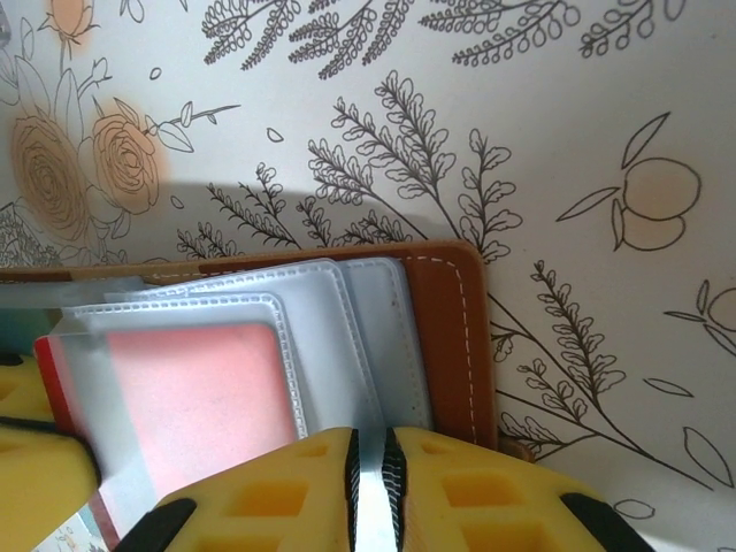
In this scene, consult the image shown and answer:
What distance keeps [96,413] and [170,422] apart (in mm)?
17

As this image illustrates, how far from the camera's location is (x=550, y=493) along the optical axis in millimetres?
62

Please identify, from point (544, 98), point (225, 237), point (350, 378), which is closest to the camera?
point (544, 98)

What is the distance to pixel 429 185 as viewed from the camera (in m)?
0.079

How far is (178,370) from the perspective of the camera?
3.64 inches

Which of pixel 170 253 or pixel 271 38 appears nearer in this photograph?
pixel 271 38

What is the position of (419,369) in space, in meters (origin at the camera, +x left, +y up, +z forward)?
(-0.009, -0.018, 0.084)

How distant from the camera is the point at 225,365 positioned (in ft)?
0.301

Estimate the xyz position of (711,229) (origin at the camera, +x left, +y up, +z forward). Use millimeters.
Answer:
(-47, 6, 61)

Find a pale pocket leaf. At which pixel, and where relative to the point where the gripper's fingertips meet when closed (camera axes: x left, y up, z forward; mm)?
(370, 345), offset (1, 23, -9)

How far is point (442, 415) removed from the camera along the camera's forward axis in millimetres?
87

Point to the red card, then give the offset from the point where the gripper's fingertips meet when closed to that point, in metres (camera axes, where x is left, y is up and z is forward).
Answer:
[194, 392], offset (0.038, 0.011, 0.001)

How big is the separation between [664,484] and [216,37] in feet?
0.388

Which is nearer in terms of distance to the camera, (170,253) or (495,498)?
(495,498)

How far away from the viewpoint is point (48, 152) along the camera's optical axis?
13.4cm

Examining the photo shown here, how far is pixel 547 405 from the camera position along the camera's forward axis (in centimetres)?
8.2

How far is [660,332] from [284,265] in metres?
0.064

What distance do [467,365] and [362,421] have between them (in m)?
0.024

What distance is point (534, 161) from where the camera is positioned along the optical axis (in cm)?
6.9
